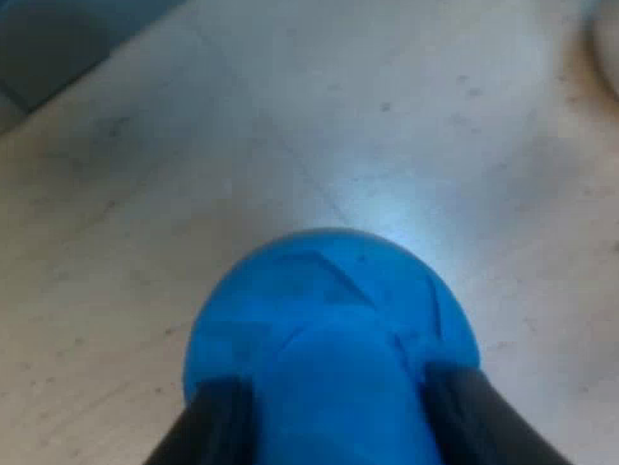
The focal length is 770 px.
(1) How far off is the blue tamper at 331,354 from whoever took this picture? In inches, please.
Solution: Its depth is about 4.1in.
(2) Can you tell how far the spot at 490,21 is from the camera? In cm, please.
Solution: Close to 21.4cm.
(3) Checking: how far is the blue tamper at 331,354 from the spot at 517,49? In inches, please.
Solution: Straight line: 5.5in.
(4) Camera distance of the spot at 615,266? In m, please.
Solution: I'd say 0.219m.
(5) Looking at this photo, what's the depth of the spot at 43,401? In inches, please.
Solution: It's 7.8in away.
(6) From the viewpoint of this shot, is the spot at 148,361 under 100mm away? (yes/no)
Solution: No
